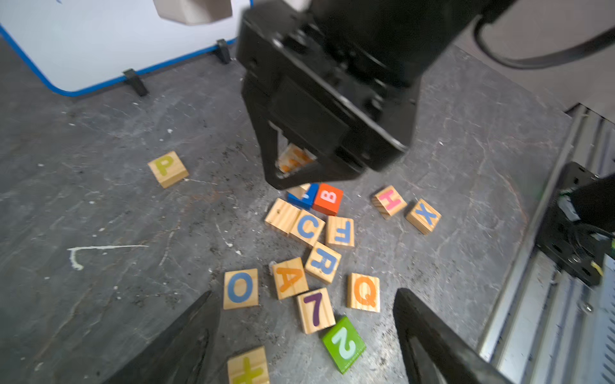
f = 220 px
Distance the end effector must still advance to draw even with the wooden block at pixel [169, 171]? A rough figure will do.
approximately 16 cm
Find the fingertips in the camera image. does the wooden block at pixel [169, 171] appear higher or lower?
higher
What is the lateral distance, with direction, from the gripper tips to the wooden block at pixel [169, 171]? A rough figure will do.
15 cm to the left
